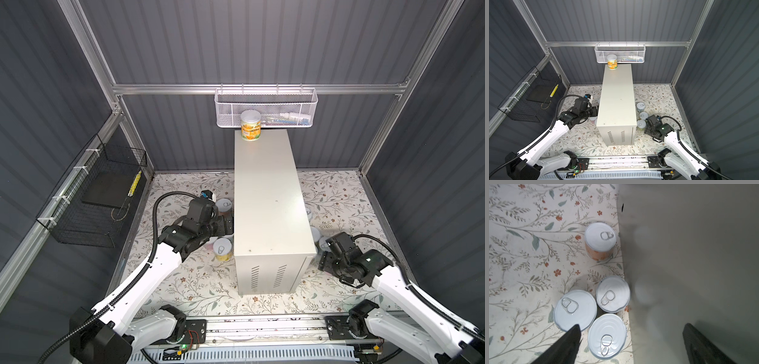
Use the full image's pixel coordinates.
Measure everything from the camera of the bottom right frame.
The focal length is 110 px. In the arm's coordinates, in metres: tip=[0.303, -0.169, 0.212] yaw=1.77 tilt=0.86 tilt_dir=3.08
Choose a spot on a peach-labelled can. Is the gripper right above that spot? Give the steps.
Peach-labelled can: at (600, 236)
Where the gripper would land: (611, 319)
Offset right in the picture ~ -0.037 m
Offset up in the picture ~ 0.177 m
Picture right, in the arm's axes = (cos(yaw), sin(yaw)) = (cos(1.77), sin(1.77)) = (-0.198, 0.980)
Picture up, in the arm's axes = (-sin(yaw), cos(yaw)) = (-0.980, -0.198)
Move = offset right * picture right + offset up * picture up = -0.037 * (-0.198, 0.980) + 0.177 * (-0.980, -0.198) = (-0.166, -0.071) m
New position = tip + move = (0.303, -0.169) + (-0.166, -0.071) = (0.137, -0.240) m
Distance to move = sqrt((-0.166)**2 + (-0.071)**2) = 0.181 m
Lined up (within 0.02 m)? 0.181 >= 0.02, so no
